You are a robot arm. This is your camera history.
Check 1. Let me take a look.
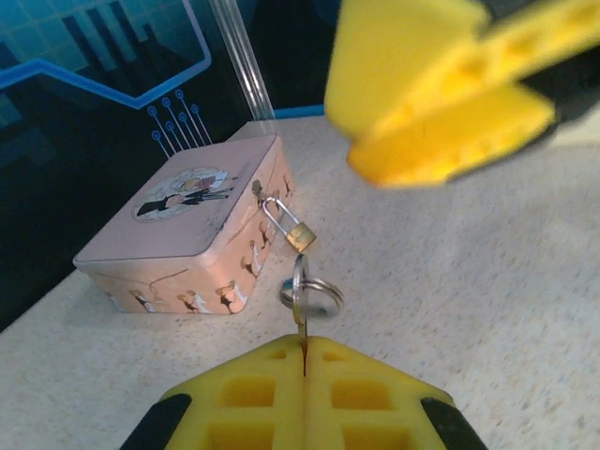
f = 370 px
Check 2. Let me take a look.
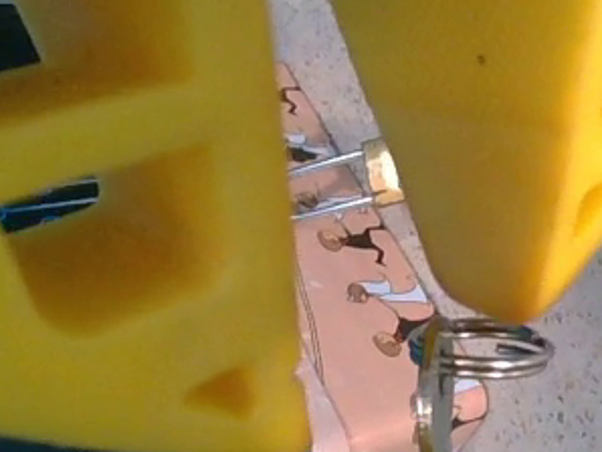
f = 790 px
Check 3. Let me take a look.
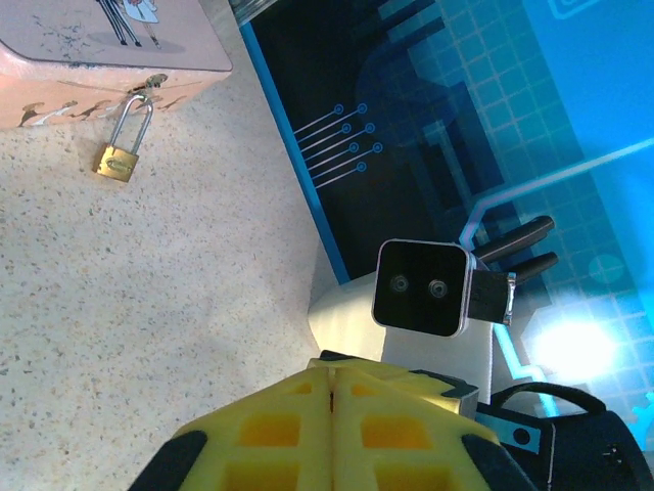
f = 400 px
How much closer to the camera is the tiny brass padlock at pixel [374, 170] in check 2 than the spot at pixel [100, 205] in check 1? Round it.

25 centimetres

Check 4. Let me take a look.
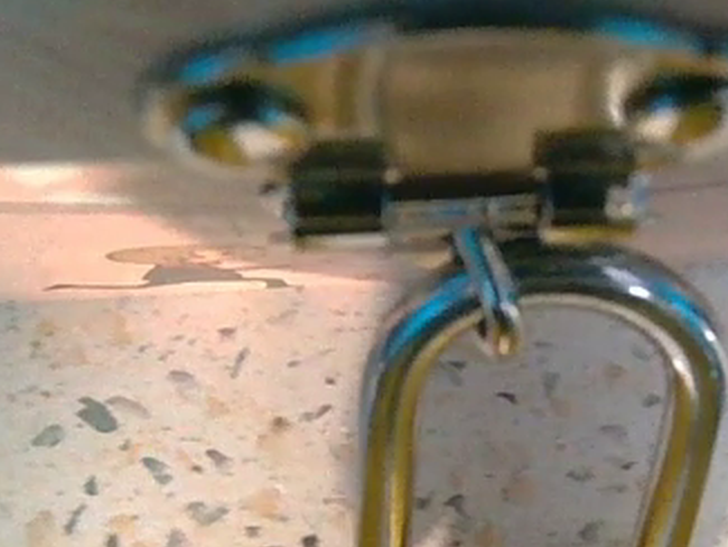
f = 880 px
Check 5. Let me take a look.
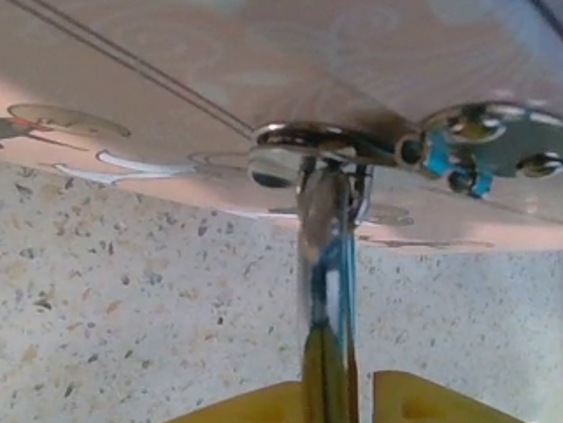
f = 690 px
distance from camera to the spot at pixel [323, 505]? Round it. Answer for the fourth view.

approx. 10 centimetres

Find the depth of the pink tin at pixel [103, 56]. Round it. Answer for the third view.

approx. 26 centimetres

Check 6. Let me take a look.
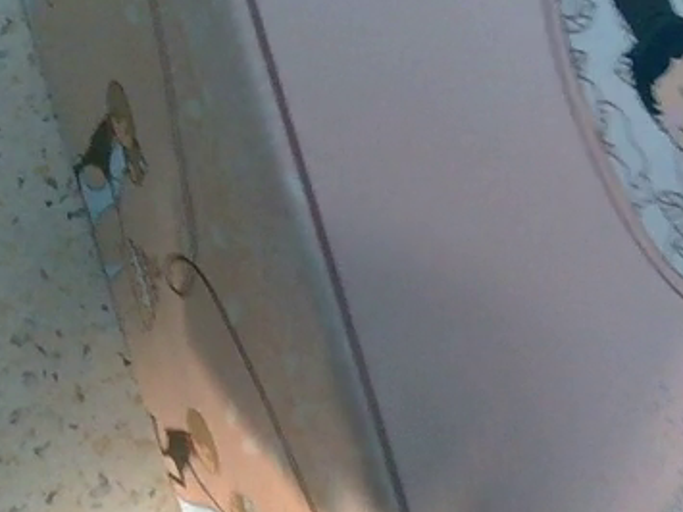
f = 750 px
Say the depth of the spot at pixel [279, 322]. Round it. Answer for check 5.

approx. 21 centimetres

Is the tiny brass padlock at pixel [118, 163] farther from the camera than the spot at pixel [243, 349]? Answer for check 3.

no

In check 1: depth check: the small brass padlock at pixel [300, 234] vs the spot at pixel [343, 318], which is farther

the small brass padlock at pixel [300, 234]

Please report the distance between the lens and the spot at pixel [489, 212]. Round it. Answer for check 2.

approx. 7 centimetres

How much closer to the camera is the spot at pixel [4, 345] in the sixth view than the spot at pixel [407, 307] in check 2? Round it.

19 centimetres

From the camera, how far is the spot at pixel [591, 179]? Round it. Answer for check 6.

approx. 13 centimetres

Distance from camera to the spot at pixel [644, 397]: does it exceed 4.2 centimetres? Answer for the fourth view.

yes

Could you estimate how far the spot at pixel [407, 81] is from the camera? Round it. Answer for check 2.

approx. 7 centimetres

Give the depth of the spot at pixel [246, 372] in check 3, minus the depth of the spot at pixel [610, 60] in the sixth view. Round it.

26 centimetres

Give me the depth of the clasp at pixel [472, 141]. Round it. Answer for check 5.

approx. 7 centimetres

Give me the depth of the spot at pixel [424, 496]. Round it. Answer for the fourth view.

approx. 10 centimetres

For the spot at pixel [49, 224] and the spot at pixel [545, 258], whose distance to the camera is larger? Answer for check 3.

the spot at pixel [545, 258]

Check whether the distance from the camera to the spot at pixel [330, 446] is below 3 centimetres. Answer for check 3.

no

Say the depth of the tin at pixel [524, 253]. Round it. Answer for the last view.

approx. 12 centimetres

